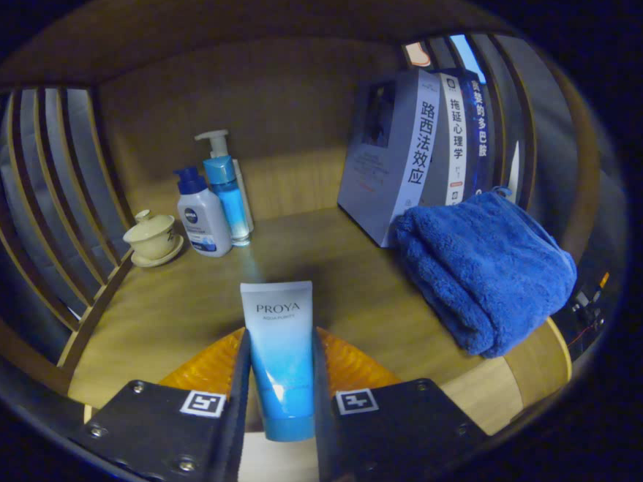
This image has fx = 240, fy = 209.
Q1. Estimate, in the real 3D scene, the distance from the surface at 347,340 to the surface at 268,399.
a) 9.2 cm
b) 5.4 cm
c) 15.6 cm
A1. a) 9.2 cm

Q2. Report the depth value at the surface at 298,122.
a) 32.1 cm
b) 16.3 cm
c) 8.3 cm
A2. a) 32.1 cm

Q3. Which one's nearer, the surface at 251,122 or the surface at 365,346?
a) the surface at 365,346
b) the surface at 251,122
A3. a) the surface at 365,346

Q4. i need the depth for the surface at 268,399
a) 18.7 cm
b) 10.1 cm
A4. b) 10.1 cm

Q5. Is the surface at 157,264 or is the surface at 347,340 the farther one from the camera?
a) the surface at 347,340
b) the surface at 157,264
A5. b) the surface at 157,264

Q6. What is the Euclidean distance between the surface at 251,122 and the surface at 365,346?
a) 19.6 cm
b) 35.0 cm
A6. b) 35.0 cm

